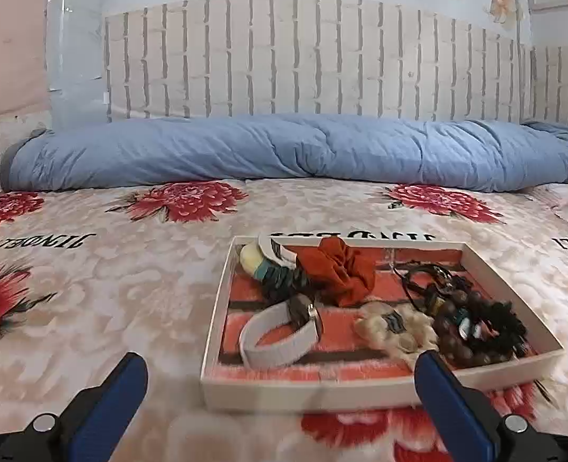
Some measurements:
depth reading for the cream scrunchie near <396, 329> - 277 mm
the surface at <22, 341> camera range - 247 mm
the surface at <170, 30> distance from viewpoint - 1014 mm
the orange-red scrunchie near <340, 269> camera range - 328 mm
